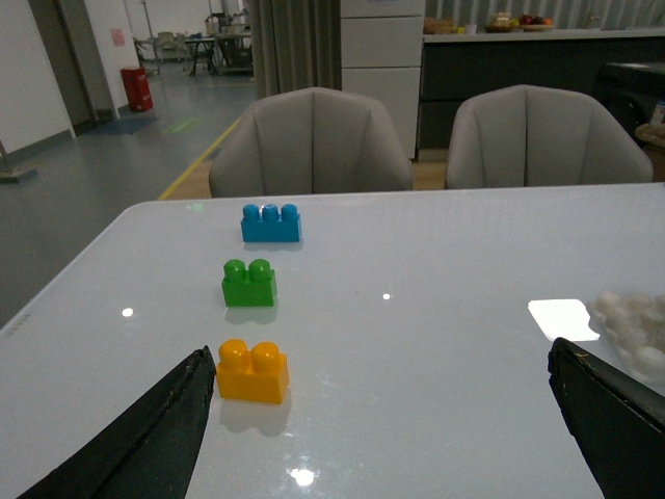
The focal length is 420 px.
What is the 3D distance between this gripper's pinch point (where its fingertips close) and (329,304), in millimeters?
450

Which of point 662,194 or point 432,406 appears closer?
point 432,406

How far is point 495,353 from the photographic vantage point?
1.506ft

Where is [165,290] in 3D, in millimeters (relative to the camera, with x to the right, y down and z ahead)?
(-238, 50, 591)

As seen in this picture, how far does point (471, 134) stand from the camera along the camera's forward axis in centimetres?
100.0

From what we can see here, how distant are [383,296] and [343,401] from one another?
0.18 meters

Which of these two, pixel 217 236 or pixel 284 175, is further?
pixel 284 175

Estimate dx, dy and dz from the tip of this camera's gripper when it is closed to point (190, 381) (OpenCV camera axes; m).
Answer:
(-0.039, 0.005, -0.015)

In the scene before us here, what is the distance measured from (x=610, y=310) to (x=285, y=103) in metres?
0.78

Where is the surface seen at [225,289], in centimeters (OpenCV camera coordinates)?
(-13.7, 4.3, 53.3)

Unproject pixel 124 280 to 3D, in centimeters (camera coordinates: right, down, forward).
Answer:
(-31.4, 3.7, 62.3)

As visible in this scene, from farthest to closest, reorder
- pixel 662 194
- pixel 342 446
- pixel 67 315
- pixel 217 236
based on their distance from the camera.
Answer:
pixel 662 194
pixel 217 236
pixel 67 315
pixel 342 446

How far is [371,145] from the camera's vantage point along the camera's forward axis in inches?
38.53

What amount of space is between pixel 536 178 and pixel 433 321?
69.6cm

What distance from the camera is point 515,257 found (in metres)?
0.64

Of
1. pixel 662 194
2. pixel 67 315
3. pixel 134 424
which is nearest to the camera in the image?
pixel 134 424

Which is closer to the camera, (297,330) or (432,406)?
(432,406)

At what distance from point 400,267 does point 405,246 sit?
0.224 feet

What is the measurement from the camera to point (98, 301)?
0.58 metres

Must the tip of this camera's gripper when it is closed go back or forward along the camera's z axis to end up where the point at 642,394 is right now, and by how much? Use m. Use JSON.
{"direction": "back", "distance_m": 0.025}

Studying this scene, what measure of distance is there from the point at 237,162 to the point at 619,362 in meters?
0.83

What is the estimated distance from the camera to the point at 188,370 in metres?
0.09

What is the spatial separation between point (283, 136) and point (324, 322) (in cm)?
60.5

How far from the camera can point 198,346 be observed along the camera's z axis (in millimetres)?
486

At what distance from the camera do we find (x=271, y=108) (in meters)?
0.98

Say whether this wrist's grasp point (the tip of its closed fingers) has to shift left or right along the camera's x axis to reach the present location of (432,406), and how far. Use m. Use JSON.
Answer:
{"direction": "right", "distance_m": 0.089}

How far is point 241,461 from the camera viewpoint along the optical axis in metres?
0.36
